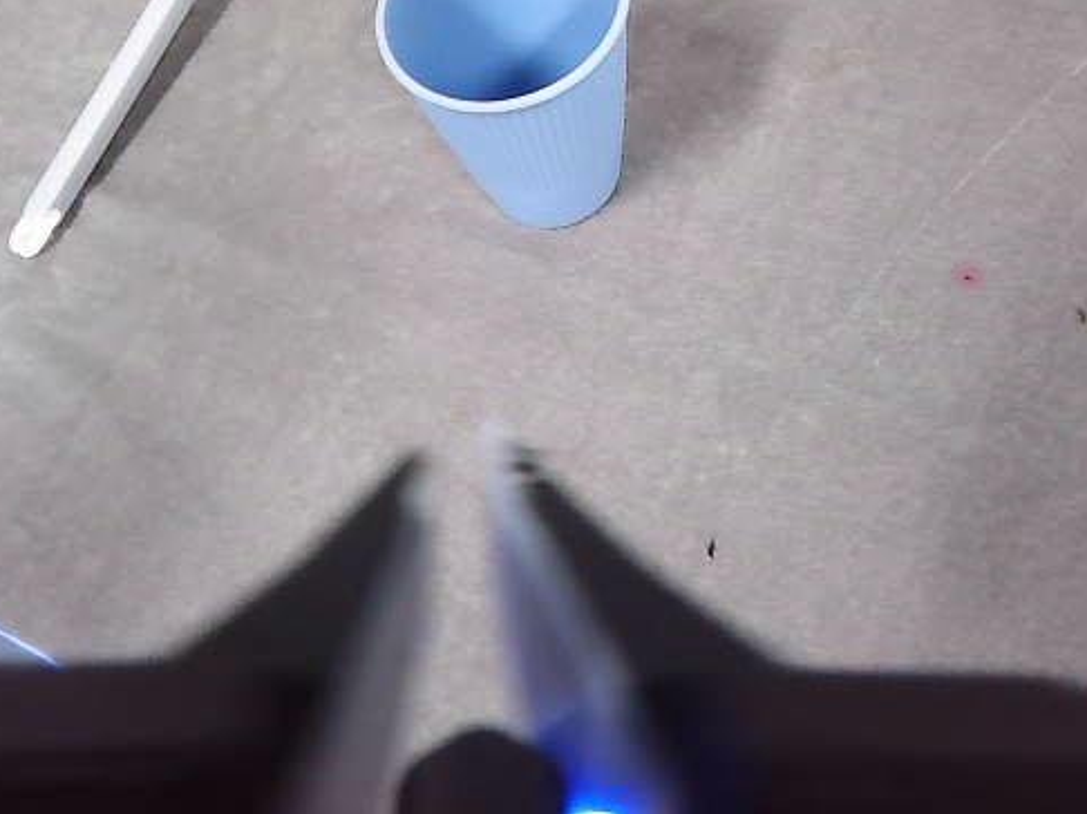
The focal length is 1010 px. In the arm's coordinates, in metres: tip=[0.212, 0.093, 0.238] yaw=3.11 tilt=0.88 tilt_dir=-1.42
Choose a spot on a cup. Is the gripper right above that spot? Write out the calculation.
Cup: at (502, 16)
Going straight down, the gripper lands at: (602, 681)
Gap right in the image ≈ -0.021 m
Gap up in the image ≈ 0.226 m
Image right, in the arm's axes = (cos(yaw), sin(yaw)) = (cos(3.11), sin(3.11)) = (-1.000, 0.032)
Image up, in the arm's axes = (-sin(yaw), cos(yaw)) = (-0.032, -1.000)
Move = gap right × image right + gap up × image up = -0.021 × (-1.000, 0.032) + 0.226 × (-0.032, -1.000) = (0.014, -0.227) m
Target = tip + move = (0.212, 0.093) + (0.014, -0.227) = (0.226, -0.134) m
Distance to move = √(0.014² + (-0.227)²) = 0.227 m
Lined up (within 0.02 m)? 0.227 ≥ 0.02, so no
